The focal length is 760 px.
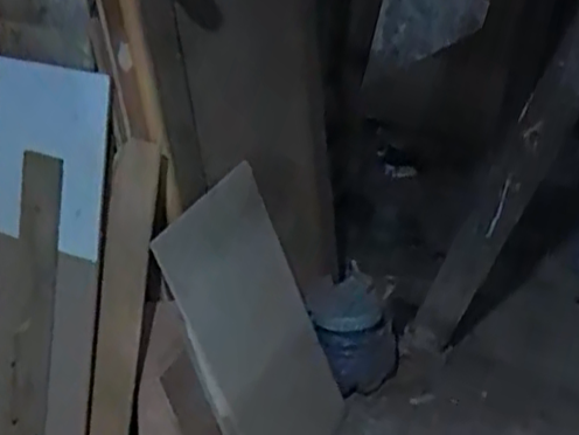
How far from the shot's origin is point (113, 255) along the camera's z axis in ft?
4.535

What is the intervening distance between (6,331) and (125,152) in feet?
1.391

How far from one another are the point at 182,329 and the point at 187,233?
380mm

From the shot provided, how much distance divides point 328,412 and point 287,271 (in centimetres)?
40.3

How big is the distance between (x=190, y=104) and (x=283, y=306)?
54.2 centimetres

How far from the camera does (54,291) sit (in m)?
1.420

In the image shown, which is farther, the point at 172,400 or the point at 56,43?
the point at 172,400

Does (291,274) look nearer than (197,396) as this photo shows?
No

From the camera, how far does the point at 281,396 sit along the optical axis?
185.1 centimetres

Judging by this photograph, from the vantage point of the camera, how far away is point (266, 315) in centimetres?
178.5

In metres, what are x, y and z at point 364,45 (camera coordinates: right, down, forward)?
(0.232, -0.529, 2.347)

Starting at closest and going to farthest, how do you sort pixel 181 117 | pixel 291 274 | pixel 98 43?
pixel 98 43
pixel 181 117
pixel 291 274

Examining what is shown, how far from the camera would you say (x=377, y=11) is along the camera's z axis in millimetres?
2164

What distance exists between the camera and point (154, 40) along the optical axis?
1.280 m

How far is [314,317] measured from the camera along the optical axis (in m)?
1.794

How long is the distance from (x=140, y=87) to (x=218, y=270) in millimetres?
591

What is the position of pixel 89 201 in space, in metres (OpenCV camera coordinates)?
(-0.356, -0.028, 1.366)

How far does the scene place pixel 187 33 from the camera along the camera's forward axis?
1.419 m

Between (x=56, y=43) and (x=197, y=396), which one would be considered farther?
(x=197, y=396)

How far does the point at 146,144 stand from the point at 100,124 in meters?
0.086

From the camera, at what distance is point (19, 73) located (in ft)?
4.442

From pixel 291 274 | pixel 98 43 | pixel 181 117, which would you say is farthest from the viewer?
pixel 291 274

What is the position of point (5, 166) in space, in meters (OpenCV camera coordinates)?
(-0.522, -0.093, 1.413)
